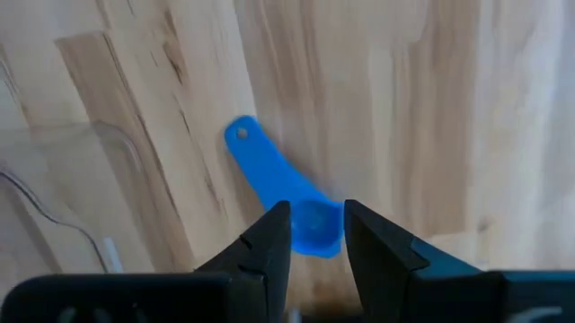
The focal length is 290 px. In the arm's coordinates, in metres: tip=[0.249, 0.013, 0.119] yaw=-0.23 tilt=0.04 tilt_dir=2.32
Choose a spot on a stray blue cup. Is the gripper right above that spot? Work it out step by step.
Stray blue cup: at (278, 183)
Going straight down, the gripper lands at: (312, 131)
Gap right in the picture ≈ -0.026 m
Gap up in the picture ≈ -0.037 m
Picture right, in the arm's axes = (cos(yaw), sin(yaw)) = (cos(-0.23), sin(-0.23)) = (0.974, -0.228)
Picture up, in the arm's axes = (-sin(yaw), cos(yaw)) = (0.228, 0.974)
Move = gap right · picture right + gap up · picture up = -0.026 · (0.974, -0.228) + (-0.037) · (0.228, 0.974) = (-0.034, -0.030) m
New position = tip + move = (0.249, 0.013) + (-0.034, -0.030) = (0.215, -0.017) m
Length of the move = √((-0.034)² + (-0.030)²) = 0.045 m
Lined up (within 0.02 m)? 0.045 ≥ 0.02, so no
